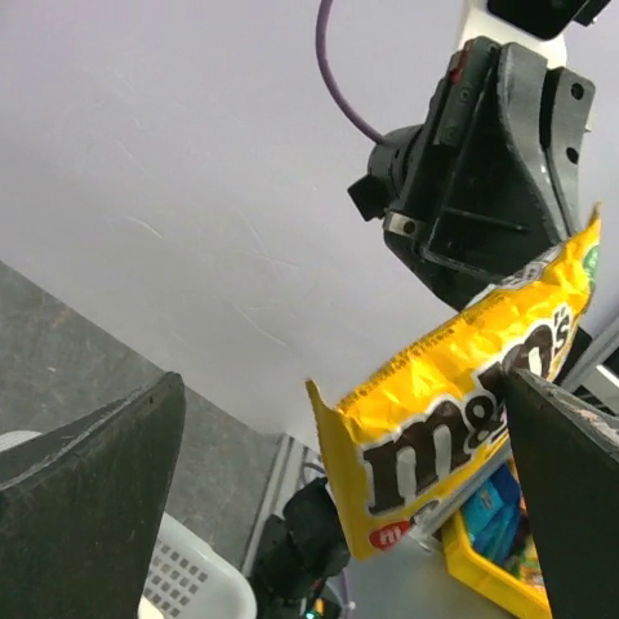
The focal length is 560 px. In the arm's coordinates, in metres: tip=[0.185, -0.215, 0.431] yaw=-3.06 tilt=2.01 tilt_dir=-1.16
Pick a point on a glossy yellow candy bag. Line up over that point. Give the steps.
Glossy yellow candy bag: pixel (440, 413)
Spot straight below the gripper: below the picture
Gap right in the picture ≈ 0.022 m
Gap up in the picture ≈ -0.011 m, after correcting for the viewing angle (in raw pixels, the point is above the landing spot)
Picture right, in the arm's axes = (cos(yaw), sin(yaw)) = (cos(-3.06), sin(-3.06)) = (-0.997, -0.082)
Picture up, in the arm's axes = (-sin(yaw), cos(yaw)) = (0.082, -0.997)
Move = gap right × picture right + gap up × picture up = 0.022 × (-0.997, -0.082) + (-0.011) × (0.082, -0.997) = (-0.023, 0.009) m
Target = tip + move = (0.185, -0.215) + (-0.023, 0.009) = (0.162, -0.206) m
Distance to move = √((-0.023)² + 0.009²) = 0.025 m
Lined up to begin with (within 0.02 m)? 0.025 ≥ 0.02, so no
